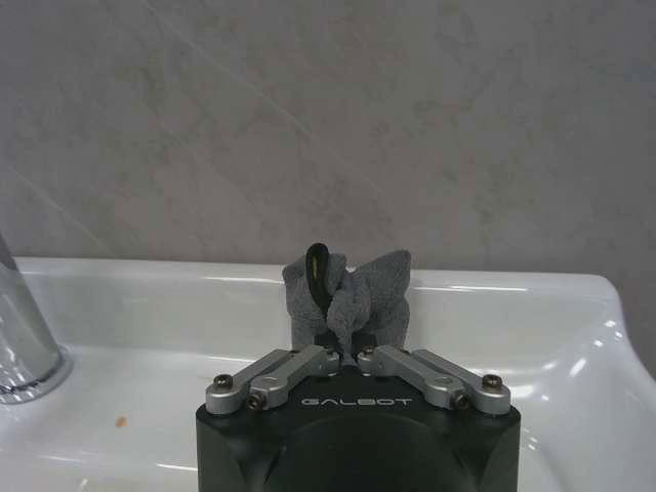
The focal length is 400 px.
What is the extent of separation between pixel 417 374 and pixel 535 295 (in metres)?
0.165

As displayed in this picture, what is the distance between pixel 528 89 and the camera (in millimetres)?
229

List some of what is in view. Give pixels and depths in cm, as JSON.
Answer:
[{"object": "towel", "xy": [351, 292], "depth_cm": 20.7}]

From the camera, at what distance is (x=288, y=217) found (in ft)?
0.914

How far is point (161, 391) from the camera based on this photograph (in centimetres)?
28.1

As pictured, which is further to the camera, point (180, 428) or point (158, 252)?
point (158, 252)

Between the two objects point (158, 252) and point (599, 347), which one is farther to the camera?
point (158, 252)

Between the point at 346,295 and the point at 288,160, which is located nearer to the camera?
the point at 346,295

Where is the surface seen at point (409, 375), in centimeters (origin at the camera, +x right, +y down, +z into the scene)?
(3.1, 4.5, 13.9)

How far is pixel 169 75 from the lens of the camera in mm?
248

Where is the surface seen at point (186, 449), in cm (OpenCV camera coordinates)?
(-8.2, 12.2, 24.1)

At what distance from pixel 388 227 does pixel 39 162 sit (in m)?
0.251

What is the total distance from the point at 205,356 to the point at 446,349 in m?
0.172

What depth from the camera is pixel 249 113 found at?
9.92 inches

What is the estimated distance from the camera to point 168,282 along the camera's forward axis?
290 mm

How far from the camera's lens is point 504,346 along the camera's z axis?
0.254 meters

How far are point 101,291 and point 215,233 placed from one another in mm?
98

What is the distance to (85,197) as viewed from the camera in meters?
0.291
